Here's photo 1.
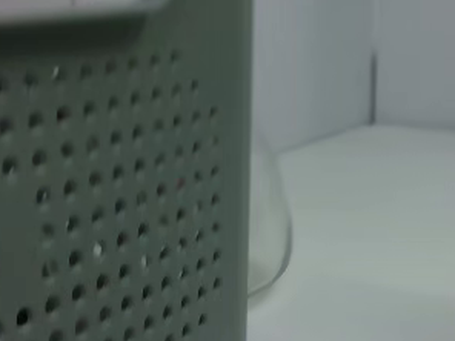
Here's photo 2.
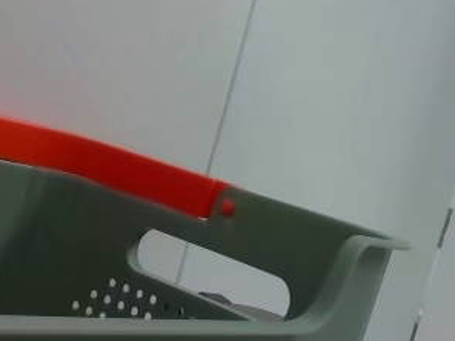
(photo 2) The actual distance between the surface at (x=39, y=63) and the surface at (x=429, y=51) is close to 43.6 centimeters.
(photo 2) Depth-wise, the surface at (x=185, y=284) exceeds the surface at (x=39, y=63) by 15.5 centimeters.
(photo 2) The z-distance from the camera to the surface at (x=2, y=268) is 54.4 centimeters.
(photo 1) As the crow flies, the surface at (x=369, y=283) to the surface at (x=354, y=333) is 6.9 centimeters.
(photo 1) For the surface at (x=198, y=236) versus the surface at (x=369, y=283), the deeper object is the surface at (x=369, y=283).
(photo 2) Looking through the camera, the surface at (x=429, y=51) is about 86.9 centimeters away.
